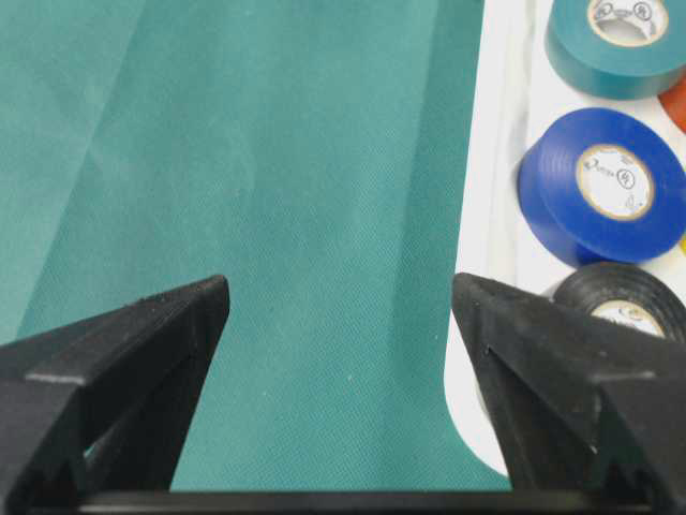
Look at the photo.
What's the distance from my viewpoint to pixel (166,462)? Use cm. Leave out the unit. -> 12.1
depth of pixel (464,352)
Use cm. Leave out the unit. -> 24.3
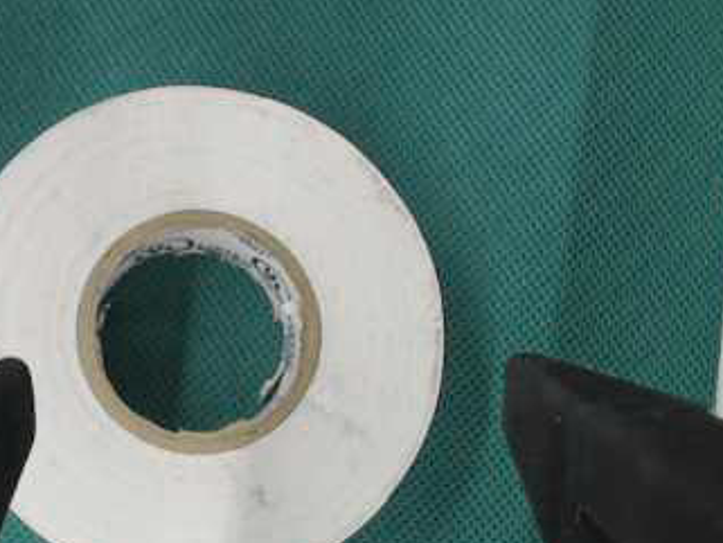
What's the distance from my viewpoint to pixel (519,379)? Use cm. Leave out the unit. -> 15.2
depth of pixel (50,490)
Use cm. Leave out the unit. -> 20.7
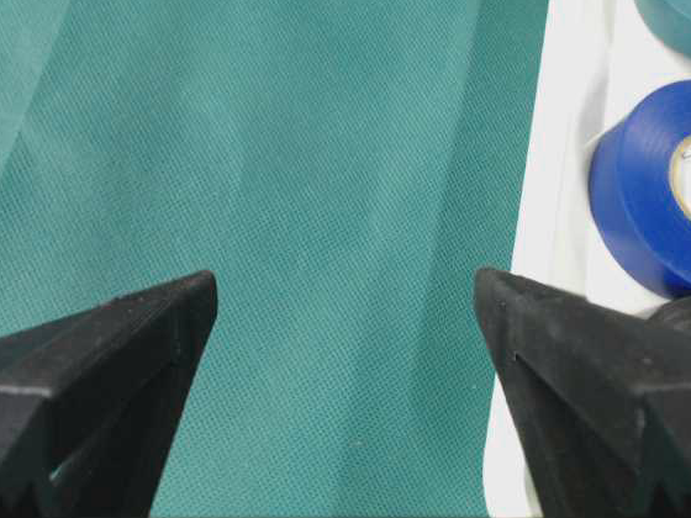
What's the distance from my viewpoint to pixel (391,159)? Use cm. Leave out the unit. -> 26.5
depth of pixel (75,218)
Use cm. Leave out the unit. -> 23.8
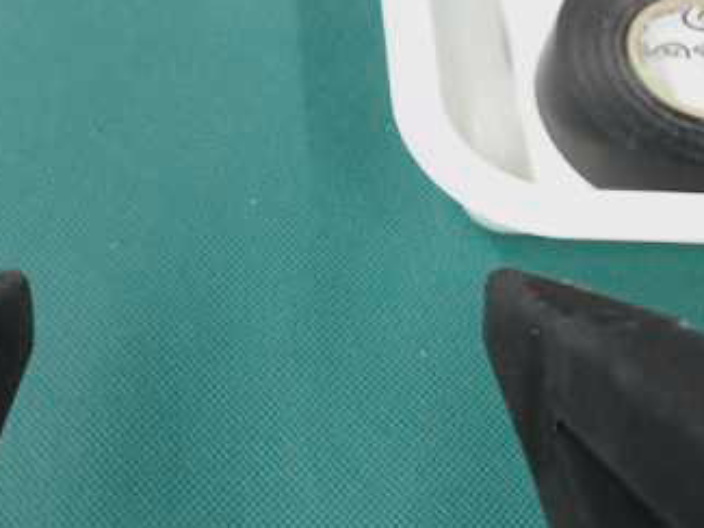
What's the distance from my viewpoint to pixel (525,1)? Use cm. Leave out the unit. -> 35.8
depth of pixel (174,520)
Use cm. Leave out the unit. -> 27.3
